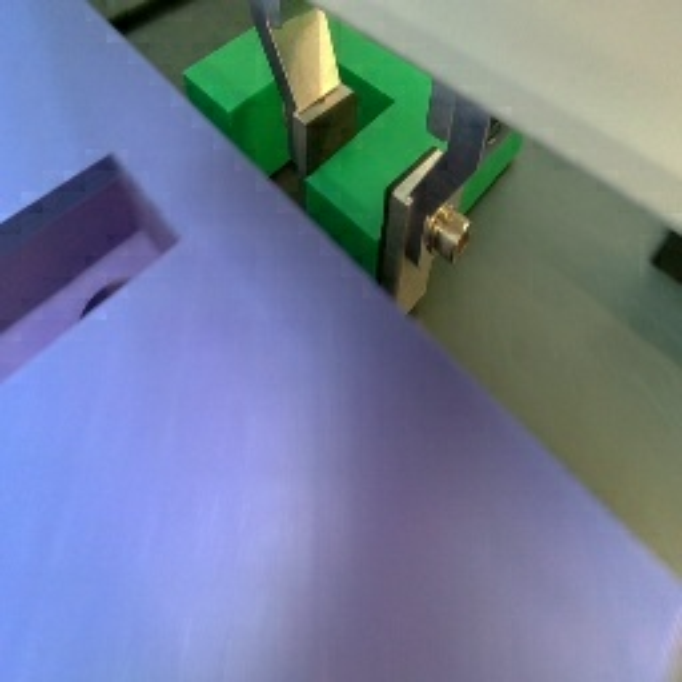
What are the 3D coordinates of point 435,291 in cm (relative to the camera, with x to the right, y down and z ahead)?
(3.8, -1.4, 15.3)

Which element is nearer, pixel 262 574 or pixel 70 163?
pixel 262 574

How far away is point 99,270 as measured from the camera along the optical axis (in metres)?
0.115

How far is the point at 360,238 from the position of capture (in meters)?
0.133

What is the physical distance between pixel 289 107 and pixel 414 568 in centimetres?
11.7

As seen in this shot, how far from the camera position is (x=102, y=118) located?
0.111 m

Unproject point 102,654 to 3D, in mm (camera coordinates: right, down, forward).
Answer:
(-31, 32, 56)

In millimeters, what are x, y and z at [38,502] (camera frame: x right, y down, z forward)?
(-47, 19, 66)

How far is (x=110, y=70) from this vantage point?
122mm

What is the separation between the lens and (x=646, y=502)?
0.384ft

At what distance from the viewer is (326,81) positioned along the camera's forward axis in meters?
0.139

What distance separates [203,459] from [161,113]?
79 millimetres

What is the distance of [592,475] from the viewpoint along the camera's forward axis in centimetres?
12.1

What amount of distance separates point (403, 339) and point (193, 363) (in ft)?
0.127

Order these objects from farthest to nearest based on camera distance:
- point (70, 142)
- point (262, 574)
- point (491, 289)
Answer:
point (491, 289) > point (70, 142) > point (262, 574)

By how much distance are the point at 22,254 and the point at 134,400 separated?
0.054 meters

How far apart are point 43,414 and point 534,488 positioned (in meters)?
0.083

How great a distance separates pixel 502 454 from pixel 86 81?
132mm

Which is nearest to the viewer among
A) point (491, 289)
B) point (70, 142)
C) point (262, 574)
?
point (262, 574)

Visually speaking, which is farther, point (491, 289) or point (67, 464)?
point (491, 289)

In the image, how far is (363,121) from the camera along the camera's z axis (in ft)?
0.594

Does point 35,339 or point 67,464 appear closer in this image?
point 67,464

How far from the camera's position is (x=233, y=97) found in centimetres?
15.8
